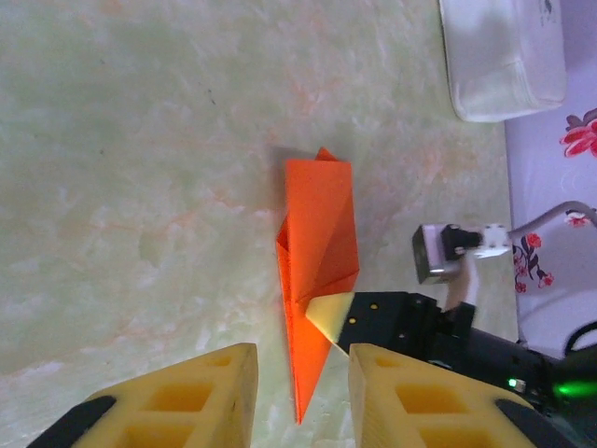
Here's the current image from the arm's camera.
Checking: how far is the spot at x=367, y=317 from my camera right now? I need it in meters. About 0.242 meters
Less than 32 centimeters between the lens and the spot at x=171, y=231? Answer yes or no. Yes
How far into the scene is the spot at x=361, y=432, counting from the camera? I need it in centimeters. About 7.9 centimeters
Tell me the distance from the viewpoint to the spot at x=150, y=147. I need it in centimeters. About 20.7 centimeters
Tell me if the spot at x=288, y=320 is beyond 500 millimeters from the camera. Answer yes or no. No
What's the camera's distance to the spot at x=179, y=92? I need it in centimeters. About 22.1 centimeters
